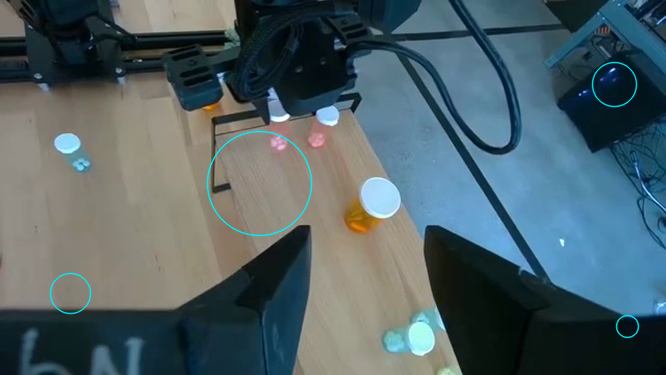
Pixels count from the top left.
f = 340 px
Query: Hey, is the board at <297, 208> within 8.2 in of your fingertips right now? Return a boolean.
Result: false
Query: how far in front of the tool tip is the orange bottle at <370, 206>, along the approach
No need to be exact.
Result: 9 in
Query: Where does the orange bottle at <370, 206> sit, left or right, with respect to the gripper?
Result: right
